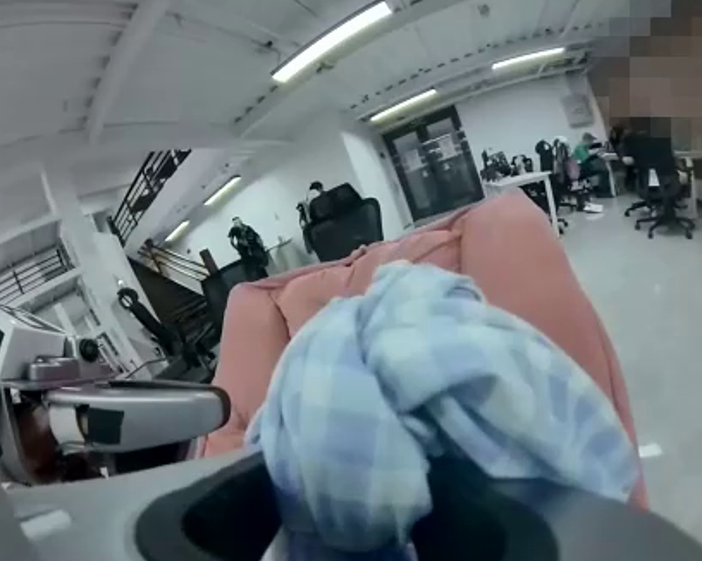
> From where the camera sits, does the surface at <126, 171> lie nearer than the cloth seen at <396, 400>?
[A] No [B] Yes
A
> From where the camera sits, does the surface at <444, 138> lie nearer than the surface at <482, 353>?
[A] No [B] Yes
A
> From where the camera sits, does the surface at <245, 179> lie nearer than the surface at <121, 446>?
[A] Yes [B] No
B
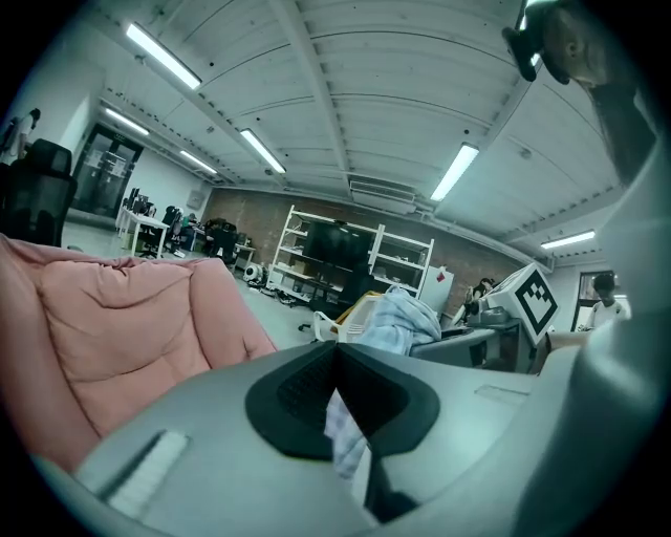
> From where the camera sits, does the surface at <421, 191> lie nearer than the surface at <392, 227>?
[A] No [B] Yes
B
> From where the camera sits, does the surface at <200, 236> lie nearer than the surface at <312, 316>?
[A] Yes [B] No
B
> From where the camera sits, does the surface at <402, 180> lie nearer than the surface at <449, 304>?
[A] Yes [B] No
A
